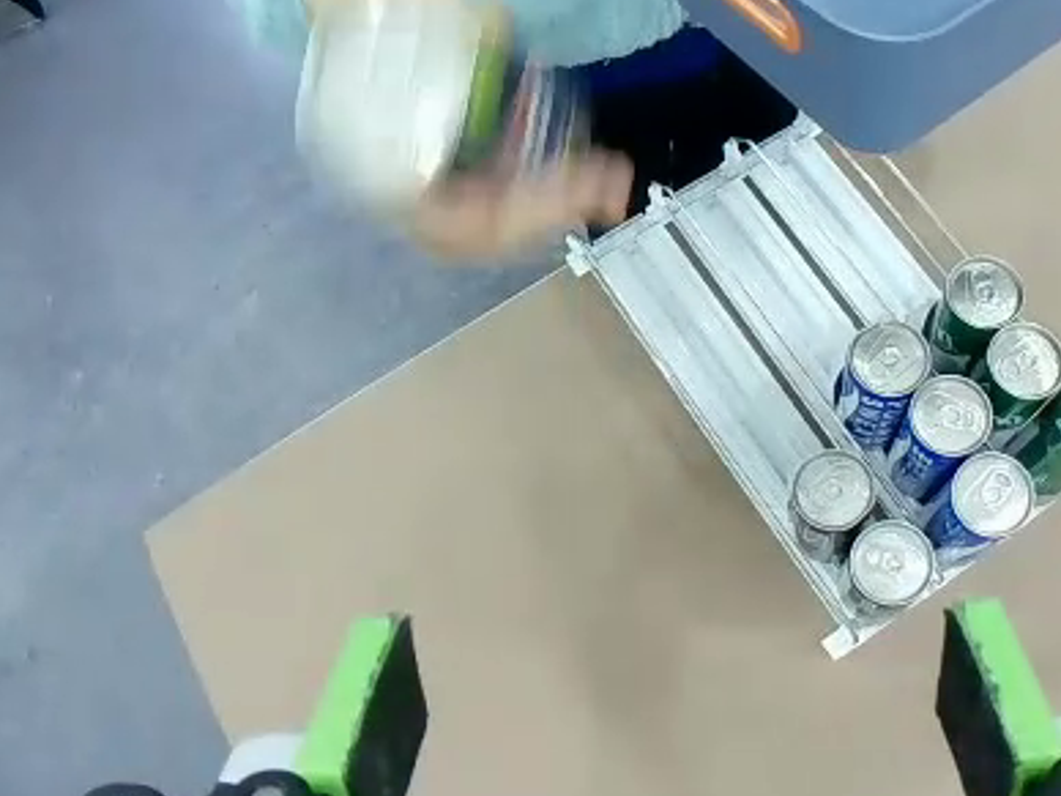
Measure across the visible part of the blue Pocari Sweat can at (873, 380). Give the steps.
Real size ≈ 4.4 cm
Endpoints: (846, 365), (908, 399)
Size in pixels = sqrt((908 - 846)^2 + (399 - 365)^2) = 71 px
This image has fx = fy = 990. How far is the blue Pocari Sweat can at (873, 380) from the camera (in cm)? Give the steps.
Depth = focal length * real size / size in pixels = 990 * 4.4 / 71 = 61.4 cm
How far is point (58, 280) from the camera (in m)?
1.887
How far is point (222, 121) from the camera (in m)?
2.015
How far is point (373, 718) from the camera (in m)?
0.117
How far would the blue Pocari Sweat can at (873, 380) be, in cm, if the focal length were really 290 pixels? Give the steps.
Depth = focal length * real size / size in pixels = 290 * 4.4 / 71 = 18.0 cm
